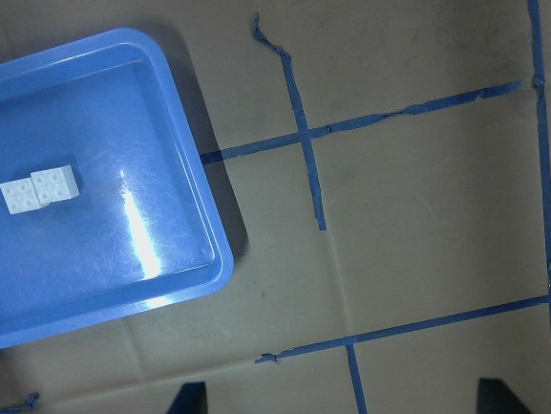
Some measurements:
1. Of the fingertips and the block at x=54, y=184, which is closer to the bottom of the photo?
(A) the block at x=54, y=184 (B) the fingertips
(B)
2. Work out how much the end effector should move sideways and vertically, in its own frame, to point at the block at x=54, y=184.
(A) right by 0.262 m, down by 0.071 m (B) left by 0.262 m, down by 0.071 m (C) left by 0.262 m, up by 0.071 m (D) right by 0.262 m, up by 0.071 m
(C)
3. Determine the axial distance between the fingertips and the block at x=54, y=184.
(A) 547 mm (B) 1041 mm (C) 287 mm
(C)
